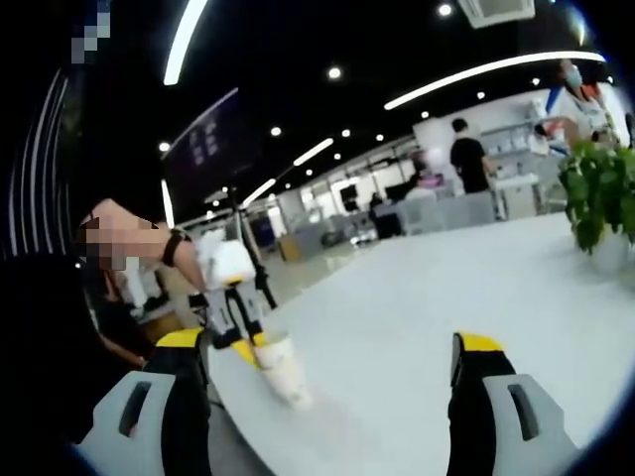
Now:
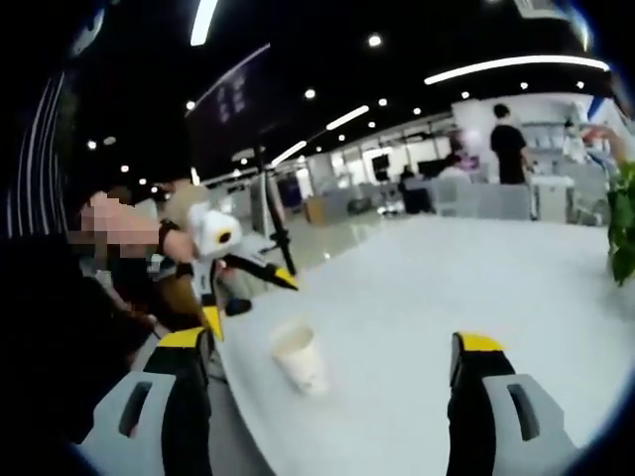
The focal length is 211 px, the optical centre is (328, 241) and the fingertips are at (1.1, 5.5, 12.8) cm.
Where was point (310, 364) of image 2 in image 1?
[294, 376]
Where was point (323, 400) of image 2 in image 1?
[312, 412]
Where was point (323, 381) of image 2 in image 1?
[310, 394]
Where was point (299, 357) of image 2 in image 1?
[282, 370]
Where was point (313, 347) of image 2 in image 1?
[296, 360]
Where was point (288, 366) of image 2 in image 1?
[274, 379]
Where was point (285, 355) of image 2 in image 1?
[270, 369]
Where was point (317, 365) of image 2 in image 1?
[301, 377]
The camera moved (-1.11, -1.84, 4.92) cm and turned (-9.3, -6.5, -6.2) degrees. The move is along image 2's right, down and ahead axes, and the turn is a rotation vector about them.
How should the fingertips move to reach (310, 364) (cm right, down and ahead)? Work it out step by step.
Match in image 1: (294, 376)
Lens distortion: too large to triangulate
Depth by eye ≈ 25.4 cm
Right of the camera ≈ -2.5 cm
Down from the camera ≈ 17.0 cm
From the fingertips = (right, down, depth) − fingertips = (-2.5, 17.0, 25.4) − (1.1, 5.5, 12.8) = (-3.6, 11.5, 12.6) cm
Between the fingers? no
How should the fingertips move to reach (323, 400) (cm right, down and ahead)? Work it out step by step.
Match in image 1: (312, 412)
Lens distortion: too large to triangulate
Depth by eye ≈ 26.1 cm
Right of the camera ≈ -0.8 cm
Down from the camera ≈ 24.8 cm
From the fingertips = (right, down, depth) − fingertips = (-0.8, 24.8, 26.1) − (1.1, 5.5, 12.8) = (-1.9, 19.3, 13.3) cm
Between the fingers? no
